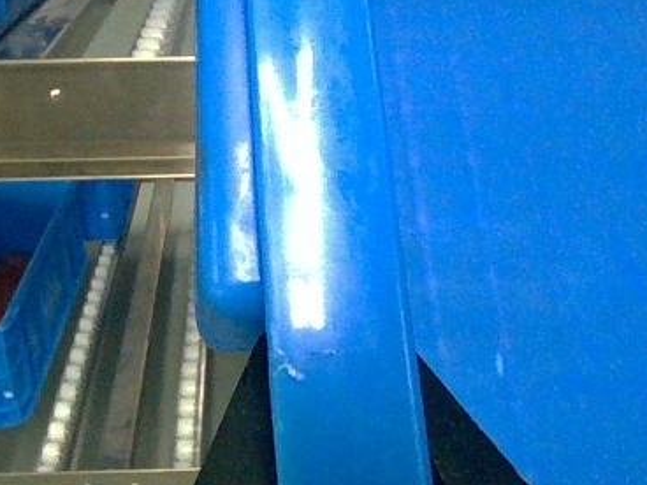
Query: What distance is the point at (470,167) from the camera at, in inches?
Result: ~10.1 inches.
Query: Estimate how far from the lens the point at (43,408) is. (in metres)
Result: ~0.950 metres.
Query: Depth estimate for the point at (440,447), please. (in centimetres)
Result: ~7.6 centimetres.
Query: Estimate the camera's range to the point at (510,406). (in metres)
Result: ~0.231 metres.
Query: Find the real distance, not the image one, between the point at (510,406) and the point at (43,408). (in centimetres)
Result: ~86.0 centimetres.
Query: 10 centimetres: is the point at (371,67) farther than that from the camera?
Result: No.
